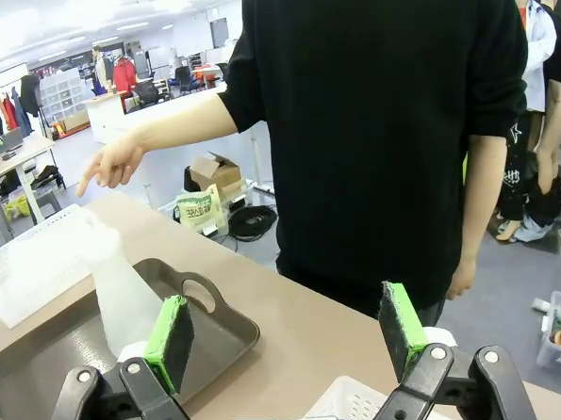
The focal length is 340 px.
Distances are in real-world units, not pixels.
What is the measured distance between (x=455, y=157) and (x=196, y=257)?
1.499 ft

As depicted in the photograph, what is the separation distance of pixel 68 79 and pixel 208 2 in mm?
2971

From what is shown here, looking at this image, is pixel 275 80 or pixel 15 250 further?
pixel 15 250

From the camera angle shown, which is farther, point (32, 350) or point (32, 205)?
point (32, 205)

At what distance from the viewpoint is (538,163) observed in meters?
1.562

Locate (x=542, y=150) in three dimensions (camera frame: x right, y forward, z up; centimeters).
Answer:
(147.2, 149.7, 34.9)

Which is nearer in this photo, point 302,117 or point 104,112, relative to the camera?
point 302,117

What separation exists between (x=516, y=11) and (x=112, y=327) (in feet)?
2.053

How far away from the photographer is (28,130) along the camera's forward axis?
2.841m

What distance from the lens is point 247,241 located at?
2.141 meters

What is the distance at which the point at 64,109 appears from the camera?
5.328 meters

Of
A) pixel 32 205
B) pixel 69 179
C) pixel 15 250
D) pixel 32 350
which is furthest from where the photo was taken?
pixel 69 179

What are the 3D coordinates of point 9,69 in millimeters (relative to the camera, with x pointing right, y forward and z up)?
(-4840, 4339, 2577)

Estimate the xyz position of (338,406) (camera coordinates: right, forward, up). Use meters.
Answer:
(0.054, 0.280, -0.184)

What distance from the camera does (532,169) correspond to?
1698 mm

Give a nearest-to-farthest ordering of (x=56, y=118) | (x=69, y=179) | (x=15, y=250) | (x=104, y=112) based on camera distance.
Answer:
1. (x=15, y=250)
2. (x=69, y=179)
3. (x=104, y=112)
4. (x=56, y=118)

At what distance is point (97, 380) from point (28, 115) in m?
4.062

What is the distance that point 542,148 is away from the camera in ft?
4.903

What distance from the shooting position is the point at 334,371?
0.366m

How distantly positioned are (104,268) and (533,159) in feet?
7.308

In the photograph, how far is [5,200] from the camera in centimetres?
310.1

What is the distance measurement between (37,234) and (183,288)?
0.395 m

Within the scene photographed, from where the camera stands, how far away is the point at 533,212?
5.564ft
